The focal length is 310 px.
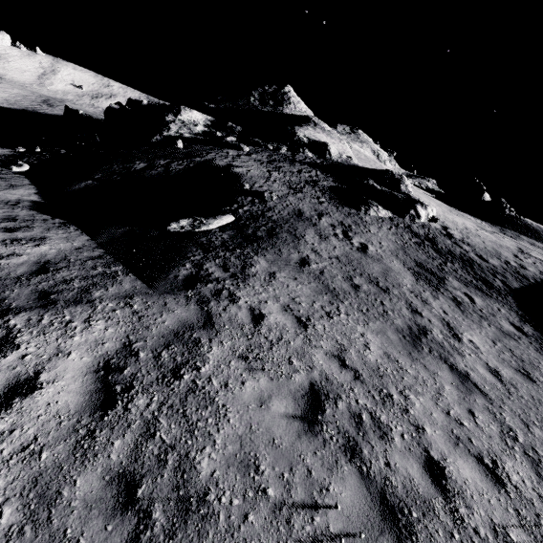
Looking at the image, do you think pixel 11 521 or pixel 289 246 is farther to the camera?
pixel 289 246

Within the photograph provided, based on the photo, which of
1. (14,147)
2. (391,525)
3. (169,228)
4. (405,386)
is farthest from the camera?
(14,147)

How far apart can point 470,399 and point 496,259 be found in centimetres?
1426

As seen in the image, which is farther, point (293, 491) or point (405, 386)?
point (405, 386)

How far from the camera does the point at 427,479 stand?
13.9 ft

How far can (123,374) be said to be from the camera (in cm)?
468

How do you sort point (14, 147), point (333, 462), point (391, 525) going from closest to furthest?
1. point (391, 525)
2. point (333, 462)
3. point (14, 147)

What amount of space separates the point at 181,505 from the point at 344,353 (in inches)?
162

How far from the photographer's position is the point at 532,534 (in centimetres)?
394

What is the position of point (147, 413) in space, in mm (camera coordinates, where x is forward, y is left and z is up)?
(4193, 1685, -1936)

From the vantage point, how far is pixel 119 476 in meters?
3.46

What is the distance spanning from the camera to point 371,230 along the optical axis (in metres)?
15.8

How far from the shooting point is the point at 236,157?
77.2 ft

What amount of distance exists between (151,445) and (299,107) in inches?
1951

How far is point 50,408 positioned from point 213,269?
5.03 metres

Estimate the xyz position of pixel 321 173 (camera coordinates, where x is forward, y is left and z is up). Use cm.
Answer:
(2495, -412, 801)

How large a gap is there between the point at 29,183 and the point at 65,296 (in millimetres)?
11947

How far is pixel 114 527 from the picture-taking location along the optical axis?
10.0 feet

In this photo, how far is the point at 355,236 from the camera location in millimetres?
14392

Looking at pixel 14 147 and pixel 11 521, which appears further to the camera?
pixel 14 147

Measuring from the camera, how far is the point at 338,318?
773 centimetres

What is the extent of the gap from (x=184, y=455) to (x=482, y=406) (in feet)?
18.9

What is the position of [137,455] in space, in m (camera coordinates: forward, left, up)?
(3.69, 1.61, -2.21)
